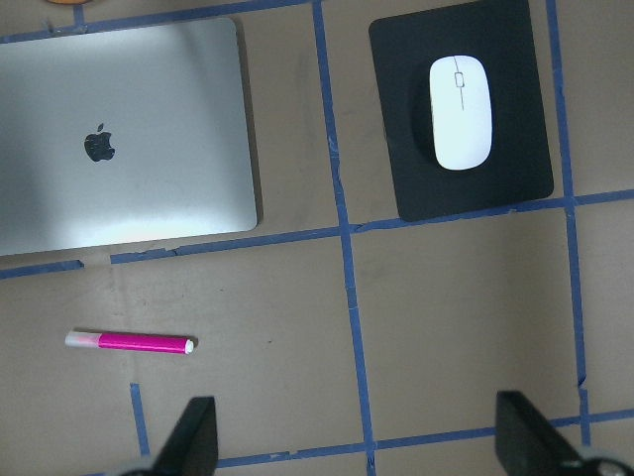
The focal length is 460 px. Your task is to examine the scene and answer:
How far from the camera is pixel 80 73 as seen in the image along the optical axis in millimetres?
469

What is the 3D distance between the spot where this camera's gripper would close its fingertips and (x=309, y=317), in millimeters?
336

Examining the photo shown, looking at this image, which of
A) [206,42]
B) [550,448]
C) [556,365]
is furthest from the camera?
[556,365]

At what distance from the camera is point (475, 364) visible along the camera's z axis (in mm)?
498

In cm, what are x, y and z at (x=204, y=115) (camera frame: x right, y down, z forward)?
(-11.7, -12.5, 47.2)

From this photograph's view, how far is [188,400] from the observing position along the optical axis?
503 millimetres

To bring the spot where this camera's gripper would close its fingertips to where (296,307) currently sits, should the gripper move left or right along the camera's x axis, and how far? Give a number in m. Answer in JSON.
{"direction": "left", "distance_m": 0.036}

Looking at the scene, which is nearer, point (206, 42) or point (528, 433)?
point (528, 433)

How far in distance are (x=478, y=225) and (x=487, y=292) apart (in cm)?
7.2

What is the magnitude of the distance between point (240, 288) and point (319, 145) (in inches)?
6.78

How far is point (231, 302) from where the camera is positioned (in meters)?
0.49

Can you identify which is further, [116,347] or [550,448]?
[116,347]

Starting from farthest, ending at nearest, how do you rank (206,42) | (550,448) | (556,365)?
(556,365) → (206,42) → (550,448)

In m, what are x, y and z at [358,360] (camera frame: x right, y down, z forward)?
(0.042, 0.132, 0.498)

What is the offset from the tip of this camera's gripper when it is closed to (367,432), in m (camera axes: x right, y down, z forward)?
(0.041, 0.156, 0.345)

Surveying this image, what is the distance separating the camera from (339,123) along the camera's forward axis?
0.48 metres

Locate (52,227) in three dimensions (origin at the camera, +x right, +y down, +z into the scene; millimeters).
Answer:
(-279, -11, 480)

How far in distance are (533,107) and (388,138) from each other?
15.2cm

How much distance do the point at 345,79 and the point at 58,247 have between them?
34.5 cm

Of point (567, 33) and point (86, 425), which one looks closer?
point (567, 33)

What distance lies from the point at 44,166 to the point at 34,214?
52mm

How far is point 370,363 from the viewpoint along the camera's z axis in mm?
498

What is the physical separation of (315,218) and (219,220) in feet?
0.33

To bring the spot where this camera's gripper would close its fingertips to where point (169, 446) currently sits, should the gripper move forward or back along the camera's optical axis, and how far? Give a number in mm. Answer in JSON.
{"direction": "back", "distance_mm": 45}

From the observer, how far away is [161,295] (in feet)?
1.62

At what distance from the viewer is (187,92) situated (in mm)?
470

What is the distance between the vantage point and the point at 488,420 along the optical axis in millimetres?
503
